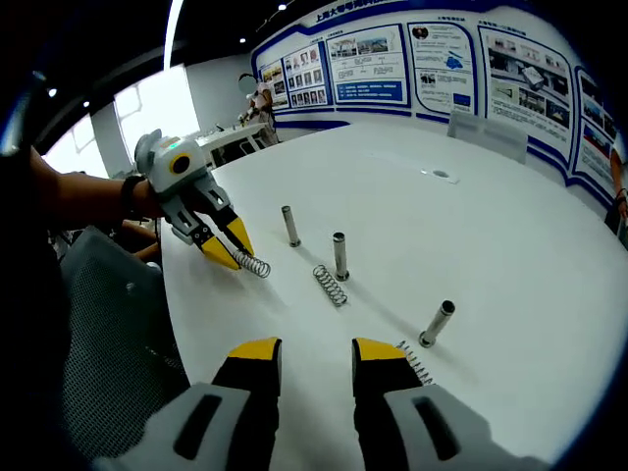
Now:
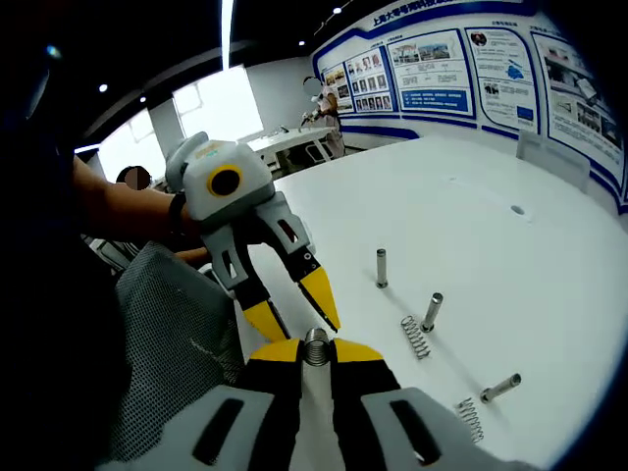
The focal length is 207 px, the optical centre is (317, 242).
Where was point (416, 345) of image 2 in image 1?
[333, 294]
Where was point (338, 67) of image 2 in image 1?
[275, 63]
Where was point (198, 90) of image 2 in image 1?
[138, 92]
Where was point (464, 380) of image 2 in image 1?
[391, 323]
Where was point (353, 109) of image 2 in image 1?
[288, 104]
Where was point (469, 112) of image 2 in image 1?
[404, 101]
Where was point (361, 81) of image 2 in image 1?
[297, 77]
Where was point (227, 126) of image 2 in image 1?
[164, 128]
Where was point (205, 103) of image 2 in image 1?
[144, 106]
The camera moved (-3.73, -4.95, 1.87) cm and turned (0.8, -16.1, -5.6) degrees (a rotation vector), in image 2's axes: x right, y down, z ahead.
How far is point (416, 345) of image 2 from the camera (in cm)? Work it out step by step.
Match in image 1: (333, 294)
Lens distortion: too large to triangulate
Depth ≈ 18.4 cm
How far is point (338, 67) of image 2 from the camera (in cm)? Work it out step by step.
Match in image 1: (275, 63)
Lens distortion: too large to triangulate
Depth ≈ 283.7 cm
